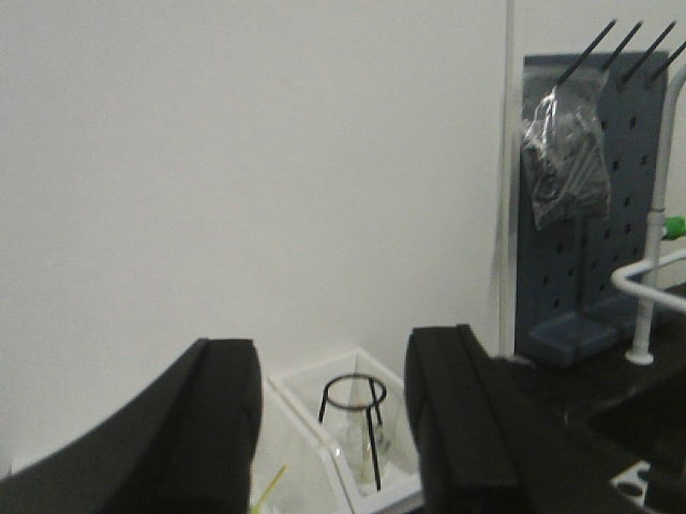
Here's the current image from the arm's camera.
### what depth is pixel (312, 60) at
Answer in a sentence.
Pixel (312, 60) sits about 70.3 cm away.

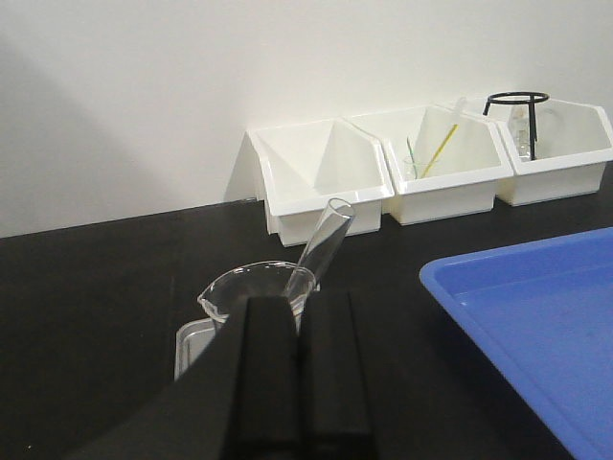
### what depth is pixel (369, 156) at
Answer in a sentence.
Pixel (369, 156) sits about 61.2 cm away.

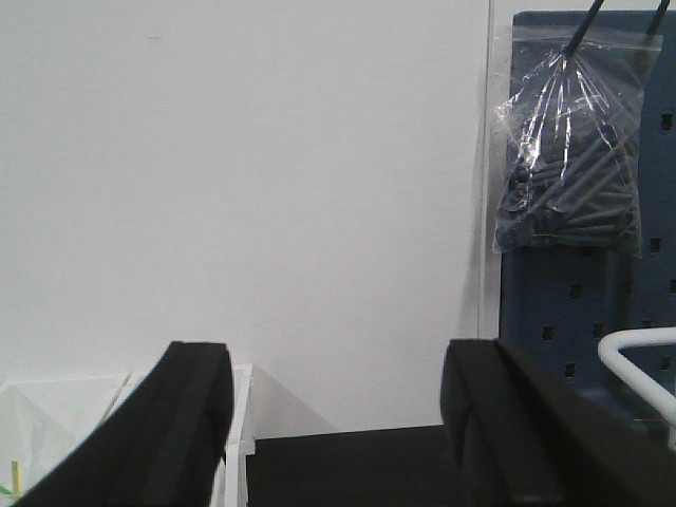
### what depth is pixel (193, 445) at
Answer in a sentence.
Pixel (193, 445) sits about 8.4 cm away.

